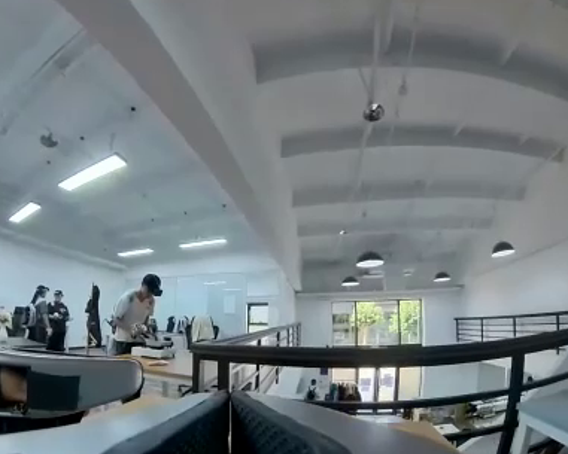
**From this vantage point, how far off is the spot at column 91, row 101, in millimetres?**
2145 mm

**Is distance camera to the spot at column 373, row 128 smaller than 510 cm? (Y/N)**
Y

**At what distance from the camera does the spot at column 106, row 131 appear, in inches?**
104.3 in

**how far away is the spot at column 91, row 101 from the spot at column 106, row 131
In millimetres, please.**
576 mm

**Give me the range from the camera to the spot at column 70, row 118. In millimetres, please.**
2202 mm

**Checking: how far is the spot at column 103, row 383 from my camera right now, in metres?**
0.078 m

